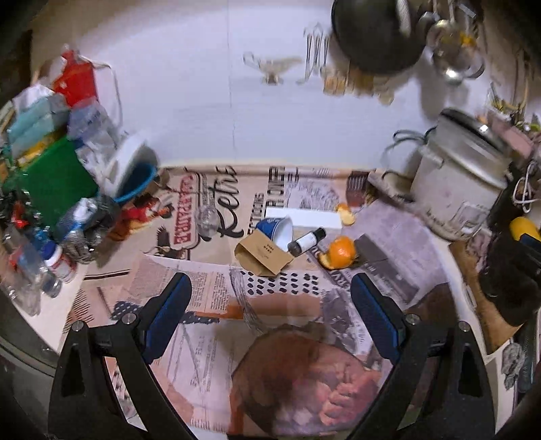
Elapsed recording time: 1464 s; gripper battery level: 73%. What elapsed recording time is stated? 1464 s.
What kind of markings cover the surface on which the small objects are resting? The surface is covered with printed lettering and pictures.
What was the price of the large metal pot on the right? The photo does not show what the pot cost, so its price cannot be determined.
Which object lies further away from the lens, the spot at (241,288) or the spot at (302,218)? The spot at (302,218).
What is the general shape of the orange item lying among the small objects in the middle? Roughly round.
Which has the larger depth value, the spot at (393,214) or the small bottle at (306,241)? The spot at (393,214).
